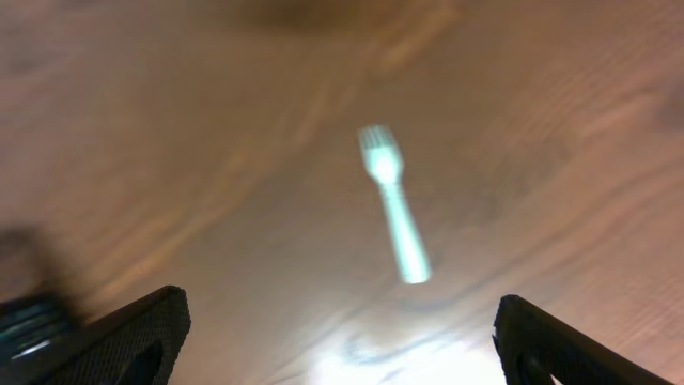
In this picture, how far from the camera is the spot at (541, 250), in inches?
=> 13.1 in
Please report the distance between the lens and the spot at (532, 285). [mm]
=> 334 mm
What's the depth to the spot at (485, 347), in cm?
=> 33.9 cm
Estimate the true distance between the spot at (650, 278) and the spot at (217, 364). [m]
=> 0.434 m
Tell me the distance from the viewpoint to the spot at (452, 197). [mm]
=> 335 mm
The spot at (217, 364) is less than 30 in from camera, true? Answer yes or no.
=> yes
